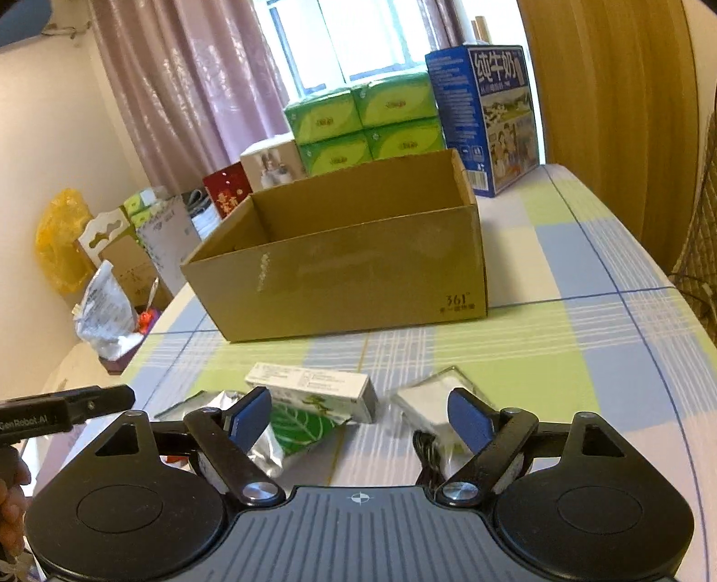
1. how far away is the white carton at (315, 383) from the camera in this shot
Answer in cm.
28.0
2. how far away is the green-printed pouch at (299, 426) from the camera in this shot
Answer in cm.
25.0
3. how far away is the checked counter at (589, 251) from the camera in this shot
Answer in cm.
37.2
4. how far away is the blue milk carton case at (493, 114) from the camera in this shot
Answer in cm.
49.7
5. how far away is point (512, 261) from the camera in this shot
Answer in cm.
40.3
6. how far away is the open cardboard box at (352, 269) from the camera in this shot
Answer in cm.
32.6
